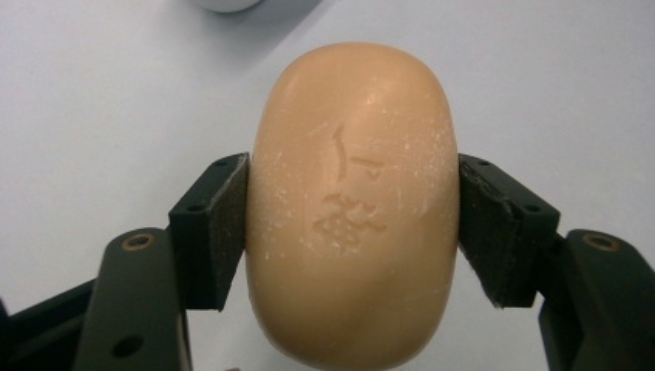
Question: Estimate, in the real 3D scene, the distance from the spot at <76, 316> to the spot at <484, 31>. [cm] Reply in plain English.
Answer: As the crow flies, the spot at <76, 316> to the spot at <484, 31> is 25.7 cm.

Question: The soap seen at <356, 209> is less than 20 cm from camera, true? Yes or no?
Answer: Yes.

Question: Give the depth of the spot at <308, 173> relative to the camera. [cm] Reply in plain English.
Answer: From the lens, the spot at <308, 173> is about 8.0 cm away.

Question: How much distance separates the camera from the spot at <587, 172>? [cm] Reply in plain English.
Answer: The distance between the lens and the spot at <587, 172> is 20.0 cm.

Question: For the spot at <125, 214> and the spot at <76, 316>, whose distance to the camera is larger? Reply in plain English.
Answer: Of the spot at <125, 214> and the spot at <76, 316>, the more remote from the camera is the spot at <125, 214>.

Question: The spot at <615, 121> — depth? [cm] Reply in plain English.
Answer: Seen from the camera, the spot at <615, 121> lies at a depth of 20.7 cm.

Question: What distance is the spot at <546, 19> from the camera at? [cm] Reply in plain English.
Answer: The spot at <546, 19> sits 22.5 cm from the camera.

